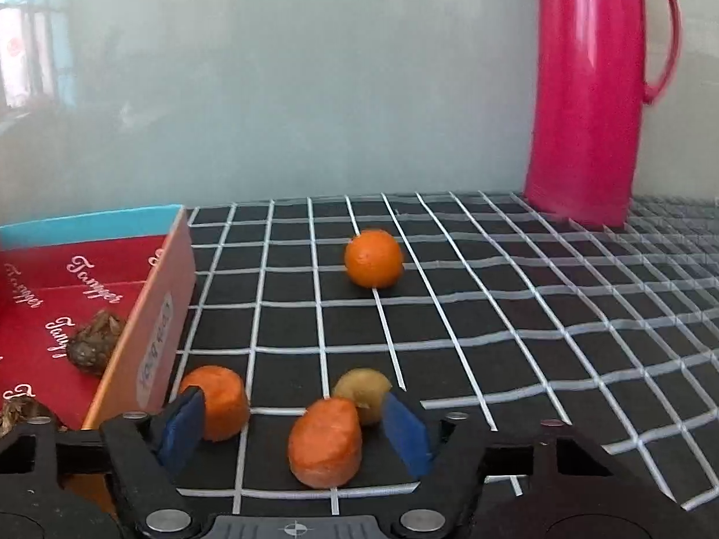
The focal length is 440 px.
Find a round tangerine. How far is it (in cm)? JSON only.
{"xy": [373, 258], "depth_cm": 27.7}
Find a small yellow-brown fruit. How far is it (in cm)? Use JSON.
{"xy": [362, 394], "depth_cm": 17.8}
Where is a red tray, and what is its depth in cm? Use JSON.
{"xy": [155, 320], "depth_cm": 19.6}
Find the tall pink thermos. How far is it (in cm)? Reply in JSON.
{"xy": [598, 65], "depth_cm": 30.2}
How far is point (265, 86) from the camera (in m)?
0.418
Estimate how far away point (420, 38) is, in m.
0.392
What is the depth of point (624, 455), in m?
0.151
